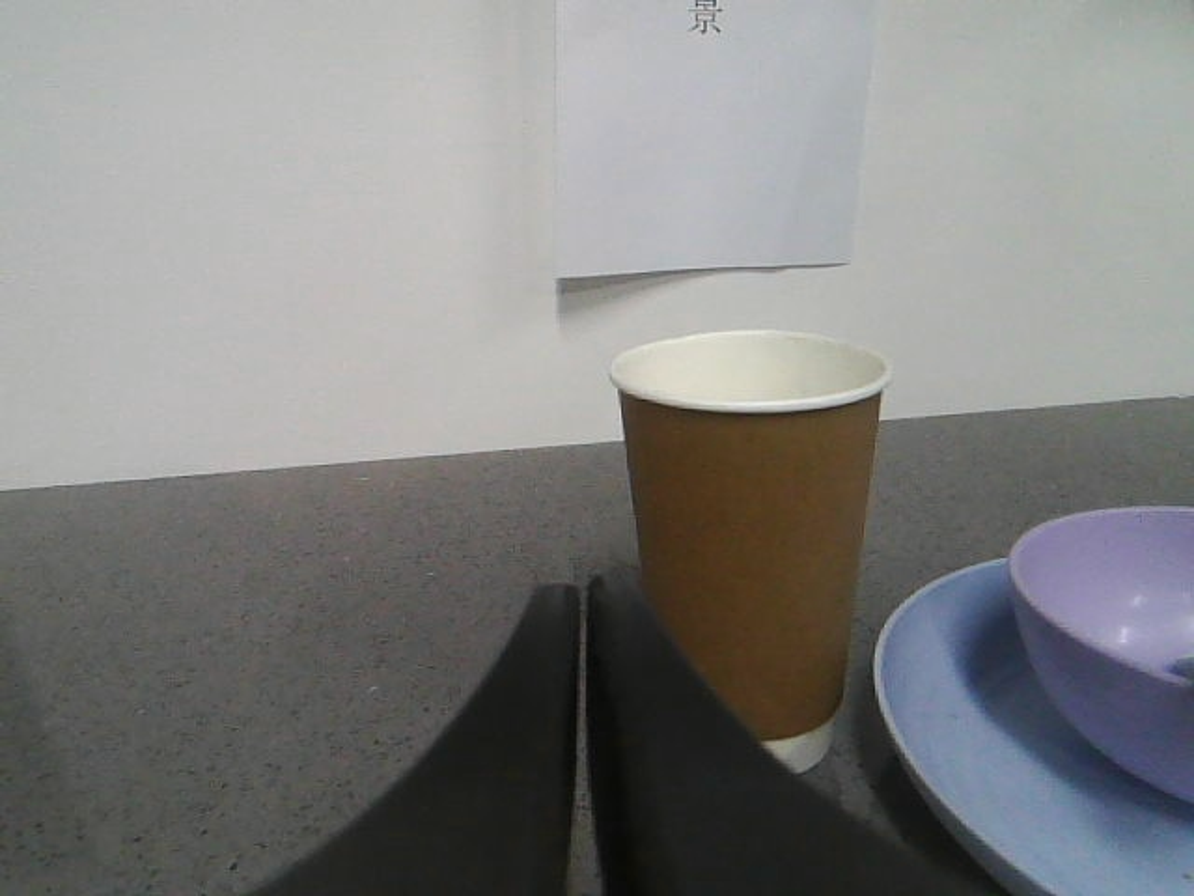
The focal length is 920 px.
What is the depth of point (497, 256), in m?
0.595
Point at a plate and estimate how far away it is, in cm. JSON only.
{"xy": [1051, 816], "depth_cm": 25.9}
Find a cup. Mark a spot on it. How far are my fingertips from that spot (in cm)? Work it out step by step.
Where the fingertips would meet: pixel (583, 641), depth: about 12.0 cm
Cup: pixel (749, 424), depth: about 24.9 cm
Forward = object depth - fingertip depth = 24.9 - 12.0 = 12.9 cm
Right of the fingertips: about 4.5 cm
Down from the fingertips: about -2.6 cm
Distance = sqrt(forward^2 + right^2 + down^2) = sqrt(12.9^2 + 4.5^2 + (-2.6)^2) = 13.9 cm
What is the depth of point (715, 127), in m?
0.577
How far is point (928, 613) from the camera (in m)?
0.341
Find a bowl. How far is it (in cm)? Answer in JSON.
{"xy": [1105, 577], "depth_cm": 33.3}
